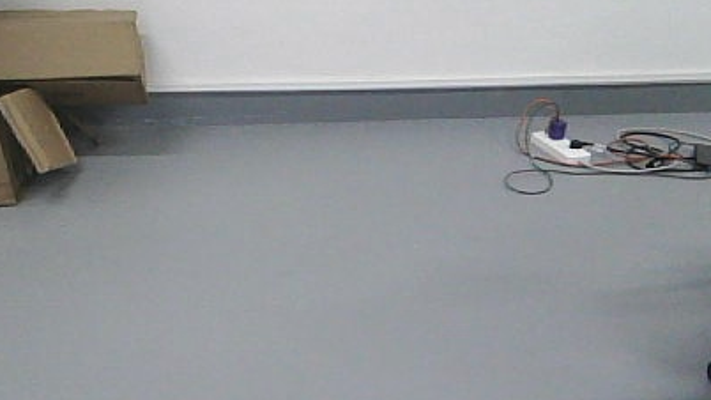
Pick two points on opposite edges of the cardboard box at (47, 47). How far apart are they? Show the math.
Physical size ≈ 23.4 cm
Opposite edges: (47, 11), (47, 98)
Size in pixels = 98 − 11 = 87 px
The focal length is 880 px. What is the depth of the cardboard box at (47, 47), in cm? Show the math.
Depth = focal length × physical size / size in pixels = 880 × 23.4 / 87 = 236.7 cm
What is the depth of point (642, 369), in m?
1.734
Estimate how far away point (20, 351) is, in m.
1.749
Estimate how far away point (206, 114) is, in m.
2.798
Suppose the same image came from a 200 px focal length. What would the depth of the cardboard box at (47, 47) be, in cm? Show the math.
Depth = focal length × physical size / size in pixels = 200 × 23.4 / 87 = 53.8 cm
